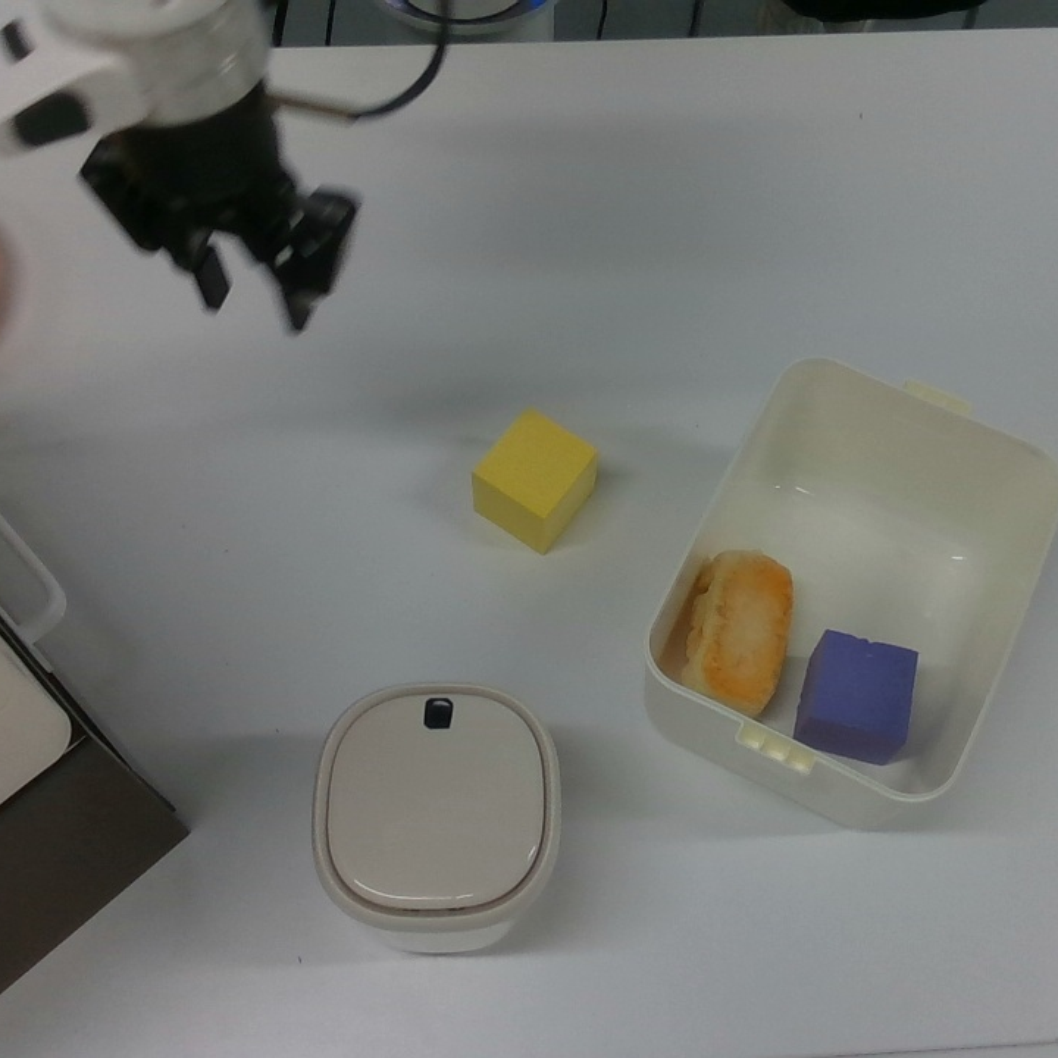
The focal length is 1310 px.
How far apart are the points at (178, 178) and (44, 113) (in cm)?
7.2
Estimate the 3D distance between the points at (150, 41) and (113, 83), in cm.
2.5
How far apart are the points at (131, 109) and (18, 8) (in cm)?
5.8
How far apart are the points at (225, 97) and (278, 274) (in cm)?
13.5
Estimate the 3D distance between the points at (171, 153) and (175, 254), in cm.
12.1
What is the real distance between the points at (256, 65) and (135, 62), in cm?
5.3
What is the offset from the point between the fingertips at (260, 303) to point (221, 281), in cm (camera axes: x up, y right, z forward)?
1.1, -2.1, -0.4
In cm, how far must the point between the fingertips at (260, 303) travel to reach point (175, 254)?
5.7
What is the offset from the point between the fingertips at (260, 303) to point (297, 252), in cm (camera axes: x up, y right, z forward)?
1.9, 3.0, -4.6
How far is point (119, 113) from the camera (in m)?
0.53
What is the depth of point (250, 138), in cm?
57.8
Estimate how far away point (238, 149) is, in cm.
57.5
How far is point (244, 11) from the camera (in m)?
0.52
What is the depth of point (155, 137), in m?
0.56
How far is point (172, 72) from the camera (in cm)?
51.9
